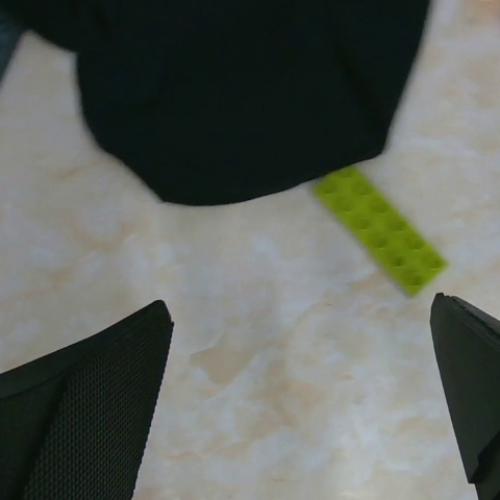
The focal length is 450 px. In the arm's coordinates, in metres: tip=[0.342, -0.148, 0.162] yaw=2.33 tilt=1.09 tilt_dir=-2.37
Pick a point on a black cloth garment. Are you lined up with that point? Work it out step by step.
Black cloth garment: at (242, 91)
Spot straight below the gripper: (312, 328)
Error right in the image ≈ -0.042 m
Error up in the image ≈ 0.140 m
Image right, in the arm's axes = (cos(yaw), sin(yaw)) = (cos(2.33), sin(2.33)) = (-0.688, 0.725)
Image up, in the arm's axes = (-sin(yaw), cos(yaw)) = (-0.725, -0.688)
Move = error right · image right + error up · image up = -0.042 · (-0.688, 0.725) + 0.140 · (-0.725, -0.688) = (-0.073, -0.127) m
New position = tip + move = (0.342, -0.148) + (-0.073, -0.127) = (0.269, -0.275) m
Distance to move = √((-0.073)² + (-0.127)²) = 0.146 m
Lined up (within 0.02 m)? 0.146 ≥ 0.02, so no
